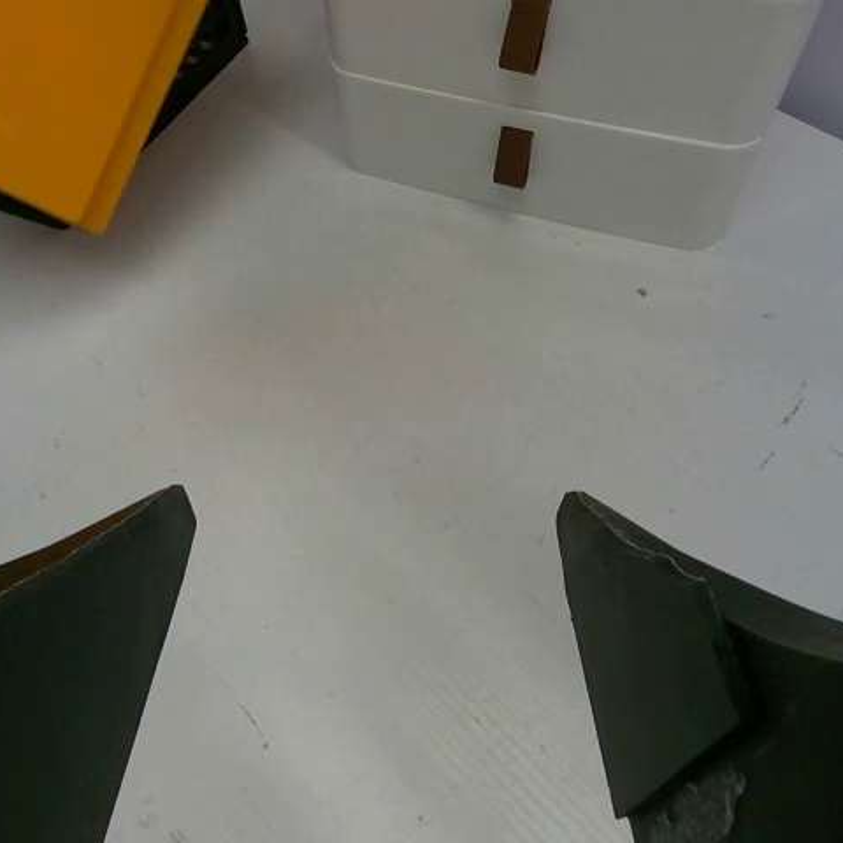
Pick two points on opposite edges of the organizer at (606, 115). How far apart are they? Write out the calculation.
True span ~ 26.0 cm
Opposite edges: (345, 123), (768, 123)
Span in pixels = 768 - 345 = 423 px
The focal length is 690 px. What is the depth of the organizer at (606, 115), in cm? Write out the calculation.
Distance = focal length * true span / span in pixels = 690 * 26.0 / 423 = 42.4 cm
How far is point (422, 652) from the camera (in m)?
0.315
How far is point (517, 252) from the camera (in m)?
0.448
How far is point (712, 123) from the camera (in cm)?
36.9
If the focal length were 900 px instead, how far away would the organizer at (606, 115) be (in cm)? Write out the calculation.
Distance = focal length * true span / span in pixels = 900 * 26.0 / 423 = 55.3 cm
